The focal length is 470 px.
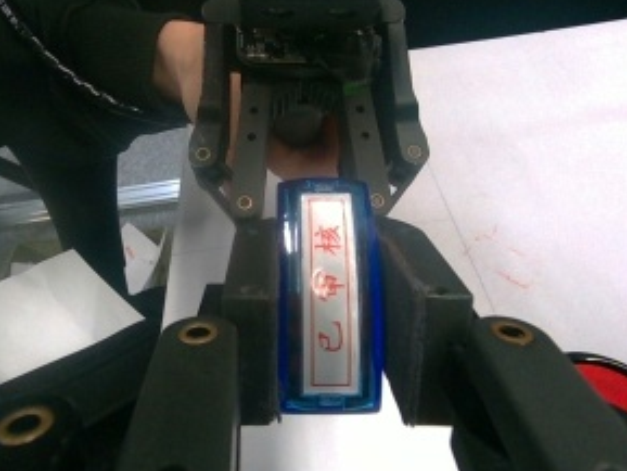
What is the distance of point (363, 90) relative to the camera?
6.42 inches

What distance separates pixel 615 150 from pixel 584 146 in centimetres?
2.1

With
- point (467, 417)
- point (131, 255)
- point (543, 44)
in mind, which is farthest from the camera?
point (131, 255)

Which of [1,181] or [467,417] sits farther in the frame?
[1,181]

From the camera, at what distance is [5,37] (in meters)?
0.264

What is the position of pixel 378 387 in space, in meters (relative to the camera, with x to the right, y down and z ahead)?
(0.012, 0.029, 0.091)

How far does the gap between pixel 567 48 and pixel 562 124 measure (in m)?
0.131

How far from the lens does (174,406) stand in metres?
0.054

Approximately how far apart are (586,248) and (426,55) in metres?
0.271

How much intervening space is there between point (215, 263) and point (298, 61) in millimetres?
192

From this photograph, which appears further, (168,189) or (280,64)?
(168,189)

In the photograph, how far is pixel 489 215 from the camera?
13.15 inches

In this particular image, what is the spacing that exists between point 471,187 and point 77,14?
283 mm

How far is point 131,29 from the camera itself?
24.8 cm

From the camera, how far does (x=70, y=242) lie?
18.83 inches

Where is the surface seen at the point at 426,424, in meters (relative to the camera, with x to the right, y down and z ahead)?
(0.019, 0.032, 0.083)

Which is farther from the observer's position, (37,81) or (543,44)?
(543,44)

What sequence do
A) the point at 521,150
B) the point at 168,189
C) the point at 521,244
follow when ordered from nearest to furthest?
the point at 521,244 → the point at 521,150 → the point at 168,189

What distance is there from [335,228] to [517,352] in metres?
0.041

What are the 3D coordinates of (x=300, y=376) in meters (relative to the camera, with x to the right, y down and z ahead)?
(-0.003, 0.026, 0.088)

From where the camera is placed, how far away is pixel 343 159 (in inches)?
6.73

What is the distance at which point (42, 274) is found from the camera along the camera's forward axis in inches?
13.08

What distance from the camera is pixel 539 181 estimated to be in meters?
0.354
